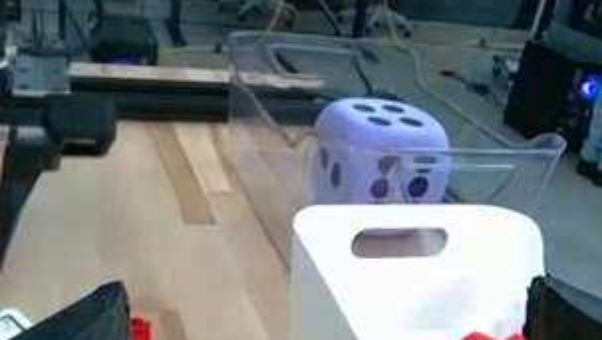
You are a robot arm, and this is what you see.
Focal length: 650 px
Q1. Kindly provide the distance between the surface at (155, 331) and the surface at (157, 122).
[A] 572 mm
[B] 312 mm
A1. B

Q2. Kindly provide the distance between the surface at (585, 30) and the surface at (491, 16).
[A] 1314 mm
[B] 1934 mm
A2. A

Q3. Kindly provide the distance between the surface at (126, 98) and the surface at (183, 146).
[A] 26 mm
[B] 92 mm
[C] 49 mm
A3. B

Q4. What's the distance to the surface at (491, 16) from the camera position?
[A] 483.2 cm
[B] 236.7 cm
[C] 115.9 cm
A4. A

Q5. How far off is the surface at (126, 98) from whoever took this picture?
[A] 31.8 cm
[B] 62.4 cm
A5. B

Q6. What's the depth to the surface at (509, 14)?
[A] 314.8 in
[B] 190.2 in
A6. B

